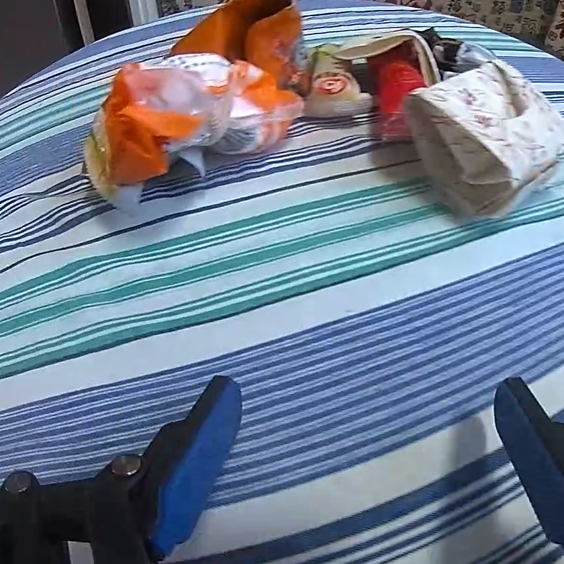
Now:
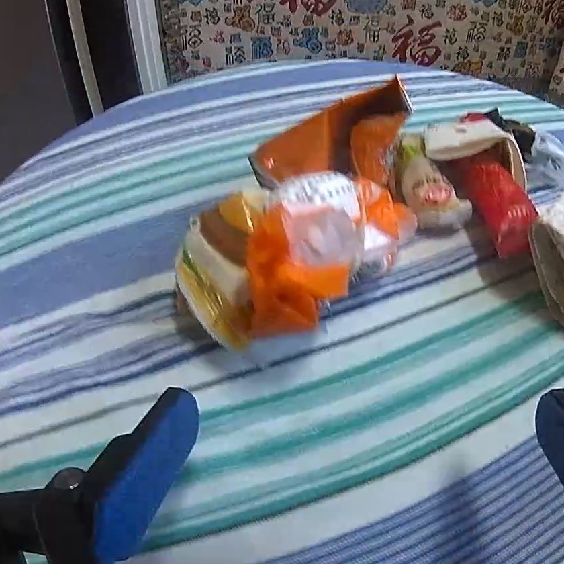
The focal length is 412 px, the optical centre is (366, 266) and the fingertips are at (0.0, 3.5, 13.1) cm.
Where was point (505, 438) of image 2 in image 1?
[350, 303]
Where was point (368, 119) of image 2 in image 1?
[265, 18]
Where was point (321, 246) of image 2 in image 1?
[168, 97]
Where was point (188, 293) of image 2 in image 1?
[88, 159]
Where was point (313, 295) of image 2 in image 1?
[153, 134]
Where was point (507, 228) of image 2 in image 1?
[399, 114]
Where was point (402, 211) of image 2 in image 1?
[289, 95]
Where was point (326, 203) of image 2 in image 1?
[186, 68]
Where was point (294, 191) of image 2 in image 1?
[166, 63]
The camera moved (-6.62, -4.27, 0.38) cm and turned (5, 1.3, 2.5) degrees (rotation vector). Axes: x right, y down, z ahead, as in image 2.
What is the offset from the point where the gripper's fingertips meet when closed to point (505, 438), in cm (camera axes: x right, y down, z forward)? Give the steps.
Match in image 1: (350, 303)
Lens distortion: too large to triangulate
Depth ≈ 15.3 cm
Right of the camera ≈ 5.8 cm
Down from the camera ≈ 7.1 cm
From the fingertips = (right, down, depth) - fingertips = (5.8, 7.1, 15.3) - (0.0, 3.5, 13.1) = (5.8, 3.6, 2.2) cm
Between the fingers? no
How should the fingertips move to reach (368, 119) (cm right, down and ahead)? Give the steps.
Match in image 1: (265, 18)
Lens distortion: too large to triangulate
Depth ≈ 18.8 cm
Right of the camera ≈ 0.1 cm
Down from the camera ≈ -7.0 cm
From the fingertips = (right, down, depth) - fingertips = (0.1, -7.0, 18.8) - (0.0, 3.5, 13.1) = (0.1, -10.5, 5.7) cm
Between the fingers? no
